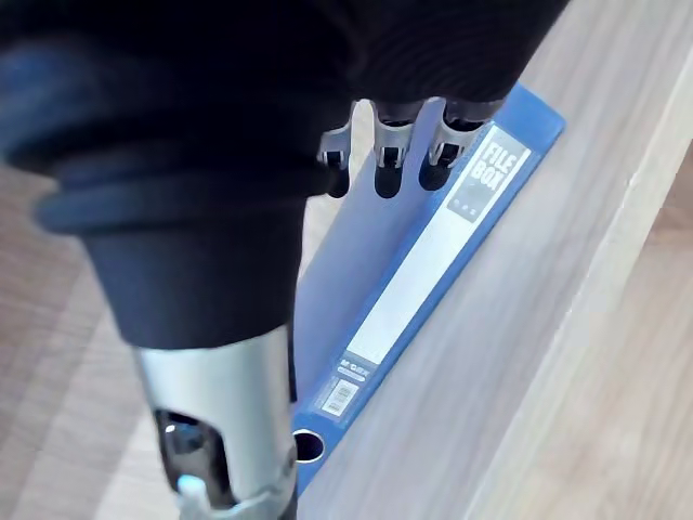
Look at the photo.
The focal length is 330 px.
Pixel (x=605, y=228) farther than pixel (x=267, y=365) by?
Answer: 6.7 centimeters
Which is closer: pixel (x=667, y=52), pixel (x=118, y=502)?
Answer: Pixel (x=667, y=52)
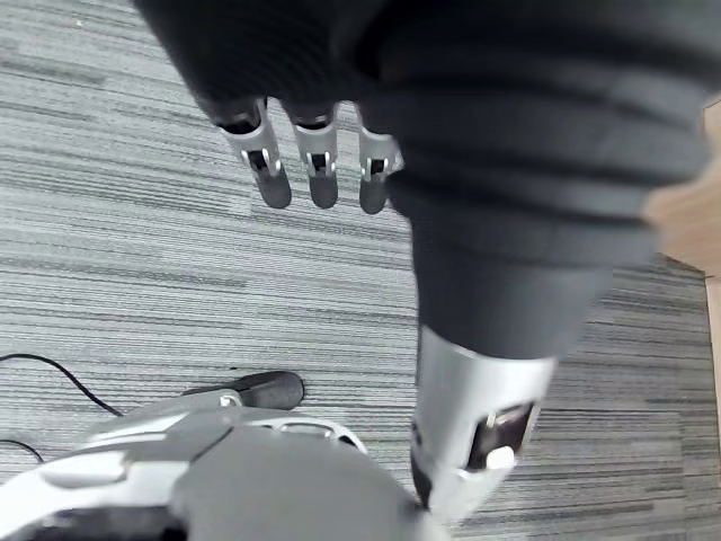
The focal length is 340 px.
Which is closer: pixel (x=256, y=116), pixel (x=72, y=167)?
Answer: Pixel (x=256, y=116)
